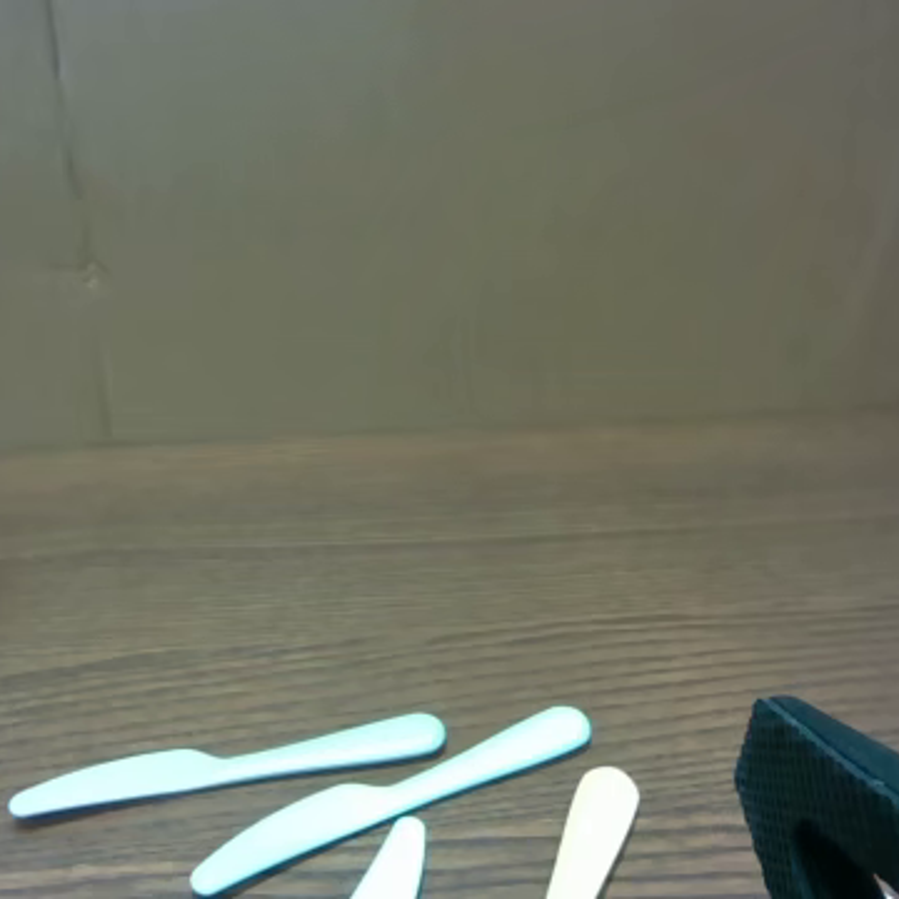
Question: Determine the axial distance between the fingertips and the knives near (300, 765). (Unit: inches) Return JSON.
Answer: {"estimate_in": 6.9}

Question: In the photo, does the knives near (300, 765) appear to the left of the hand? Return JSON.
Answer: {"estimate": true}

